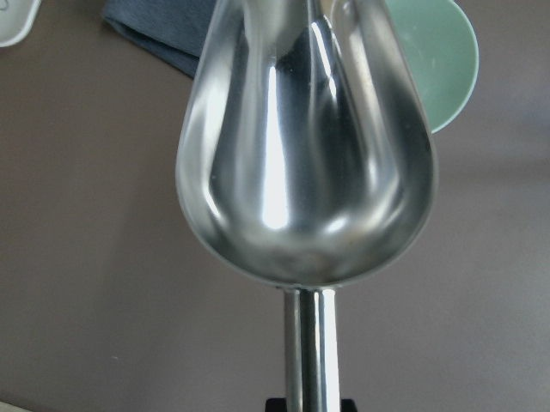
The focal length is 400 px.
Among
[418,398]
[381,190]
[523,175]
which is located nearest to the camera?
[381,190]

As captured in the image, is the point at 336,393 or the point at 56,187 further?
the point at 56,187

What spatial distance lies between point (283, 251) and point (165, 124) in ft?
1.01

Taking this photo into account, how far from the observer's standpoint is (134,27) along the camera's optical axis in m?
0.36

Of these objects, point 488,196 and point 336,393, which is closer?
point 336,393

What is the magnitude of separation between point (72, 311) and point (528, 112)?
0.52 m

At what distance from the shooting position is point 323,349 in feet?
0.33

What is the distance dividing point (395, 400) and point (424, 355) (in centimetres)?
6.2

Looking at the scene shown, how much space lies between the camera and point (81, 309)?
0.42m

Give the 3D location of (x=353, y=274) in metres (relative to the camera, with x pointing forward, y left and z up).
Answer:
(0.131, -0.026, -0.023)

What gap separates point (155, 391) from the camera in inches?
17.16

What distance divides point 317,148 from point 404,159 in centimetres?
3.4

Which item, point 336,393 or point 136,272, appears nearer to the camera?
point 336,393

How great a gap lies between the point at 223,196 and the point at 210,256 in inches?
11.74

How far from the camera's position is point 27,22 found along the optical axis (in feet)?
1.21

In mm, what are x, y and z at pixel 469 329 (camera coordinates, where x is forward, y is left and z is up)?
(447, -218, -140)

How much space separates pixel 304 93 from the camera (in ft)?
0.48

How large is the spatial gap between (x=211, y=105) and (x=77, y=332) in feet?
1.24

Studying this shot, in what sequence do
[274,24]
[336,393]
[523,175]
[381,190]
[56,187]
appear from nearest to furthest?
[336,393] < [381,190] < [274,24] < [56,187] < [523,175]

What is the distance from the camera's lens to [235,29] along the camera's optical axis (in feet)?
0.53

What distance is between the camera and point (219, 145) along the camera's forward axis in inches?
5.29

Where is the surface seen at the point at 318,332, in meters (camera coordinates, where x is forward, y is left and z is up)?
(0.102, -0.011, -0.033)

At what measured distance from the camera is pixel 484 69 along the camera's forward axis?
0.41m
